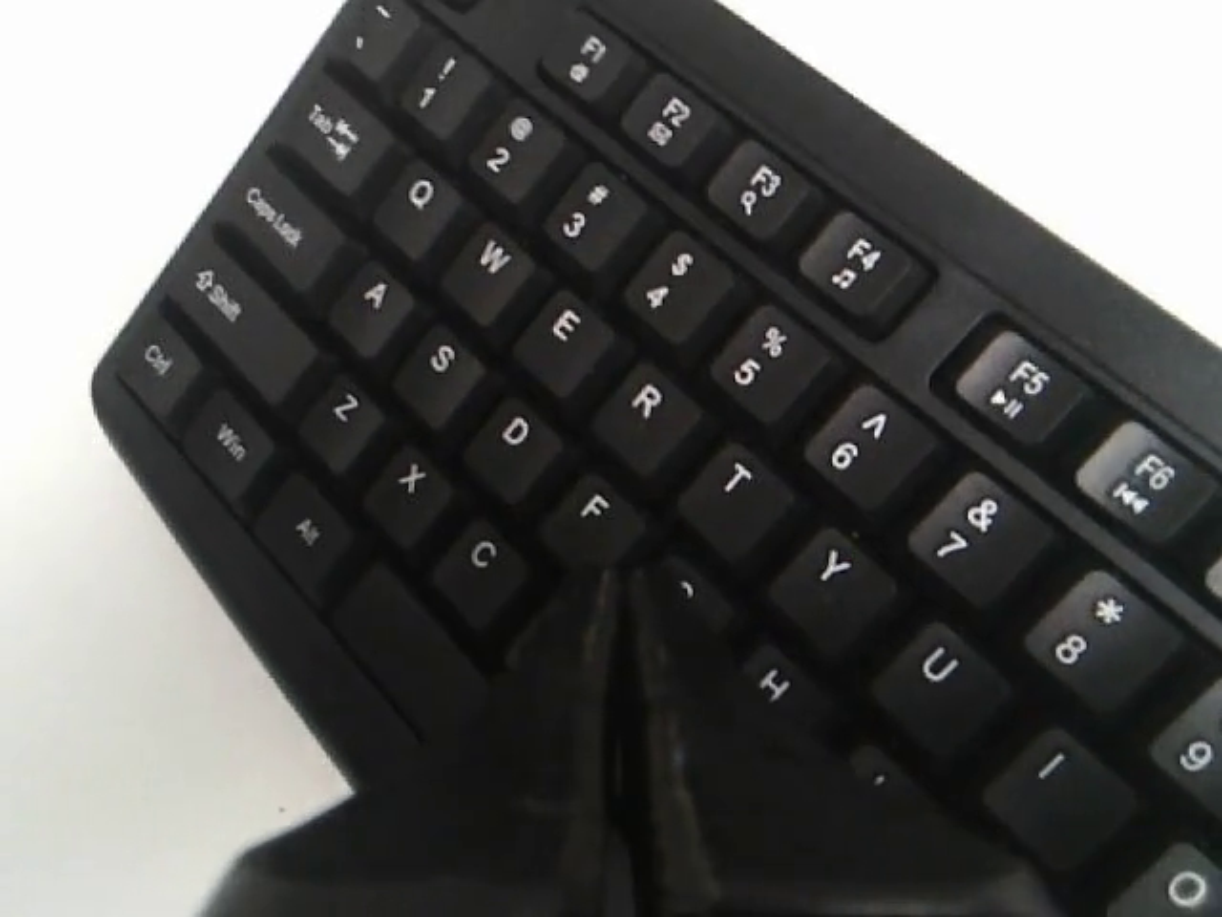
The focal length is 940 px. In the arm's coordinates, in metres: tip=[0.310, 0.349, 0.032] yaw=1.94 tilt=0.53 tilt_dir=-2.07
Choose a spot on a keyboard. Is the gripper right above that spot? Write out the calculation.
Keyboard: at (558, 285)
Going straight down, the gripper lands at: (678, 646)
Gap right in the picture ≈ -0.023 m
Gap up in the picture ≈ 0.058 m
Picture right, in the arm's axes = (cos(yaw), sin(yaw)) = (cos(1.94), sin(1.94)) = (-0.361, 0.933)
Picture up, in the arm's axes = (-sin(yaw), cos(yaw)) = (-0.933, -0.361)
Move = gap right × picture right + gap up × picture up = -0.023 × (-0.361, 0.933) + 0.058 × (-0.933, -0.361) = (-0.046, -0.042) m
Goal = tip + move = (0.310, 0.349) + (-0.046, -0.042) = (0.264, 0.307) m
Length of the move = √((-0.046)² + (-0.042)²) = 0.062 m
Lined up (within 0.02 m)? 0.062 ≥ 0.02, so no
